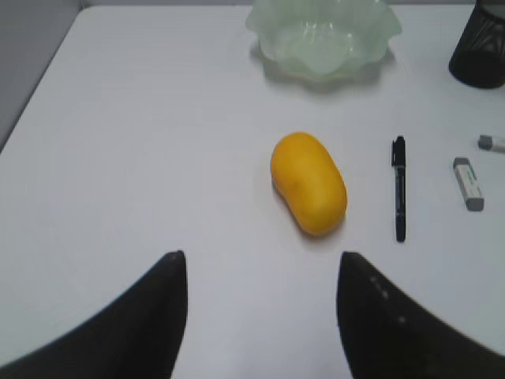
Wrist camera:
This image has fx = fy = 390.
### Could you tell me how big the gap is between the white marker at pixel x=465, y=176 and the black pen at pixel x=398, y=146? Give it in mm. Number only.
52

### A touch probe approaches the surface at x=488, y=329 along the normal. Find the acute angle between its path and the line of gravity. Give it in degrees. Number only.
0

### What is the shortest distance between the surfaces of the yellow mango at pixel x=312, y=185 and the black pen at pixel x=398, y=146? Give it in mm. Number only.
59

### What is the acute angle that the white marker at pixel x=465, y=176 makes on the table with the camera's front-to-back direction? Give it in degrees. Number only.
3

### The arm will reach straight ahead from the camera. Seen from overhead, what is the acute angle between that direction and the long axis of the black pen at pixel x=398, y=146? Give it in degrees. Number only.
12

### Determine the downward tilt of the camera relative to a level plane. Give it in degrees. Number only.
53

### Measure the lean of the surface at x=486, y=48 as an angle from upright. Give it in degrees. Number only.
4

